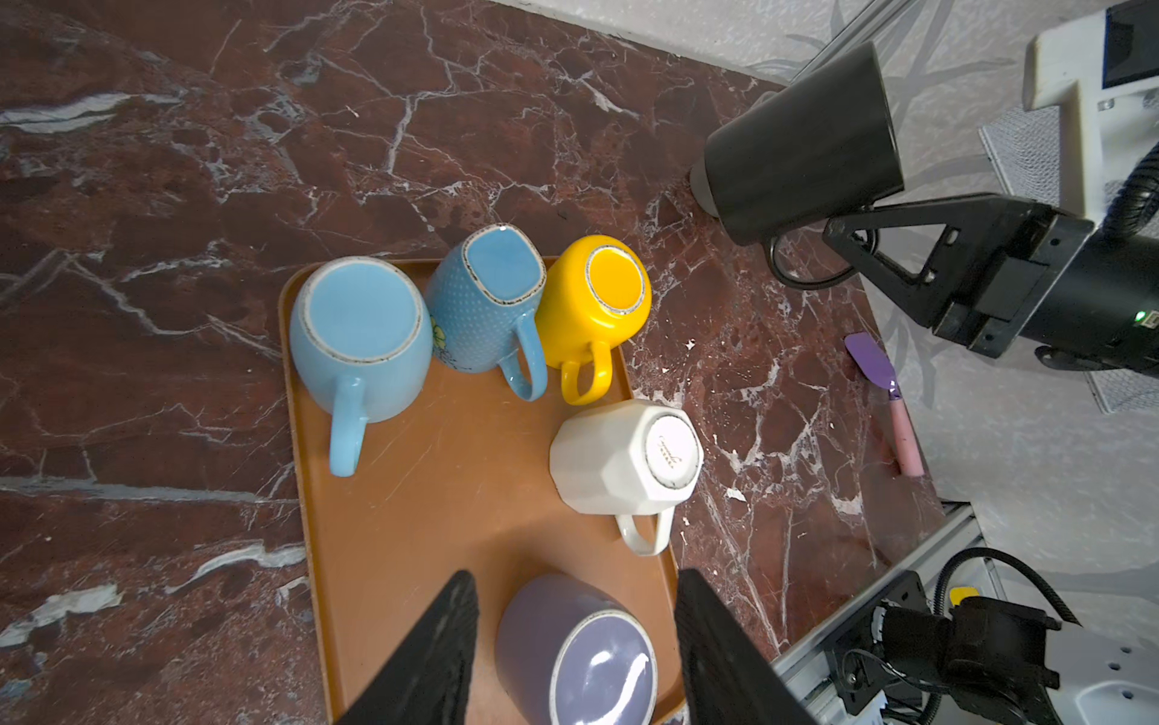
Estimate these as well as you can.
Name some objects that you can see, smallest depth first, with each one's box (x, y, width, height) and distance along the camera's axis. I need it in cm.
- light blue mug: [290, 257, 142, 220]; 21.0 cm
- purple mug: [496, 574, 161, 151]; 23.5 cm
- blue textured mug: [426, 225, 121, 176]; 24.7 cm
- white mug: [549, 399, 154, 157]; 26.3 cm
- yellow mug: [535, 235, 116, 170]; 29.0 cm
- brown tray: [279, 265, 406, 459]; 31.3 cm
- purple spatula: [845, 332, 79, 145]; 60.2 cm

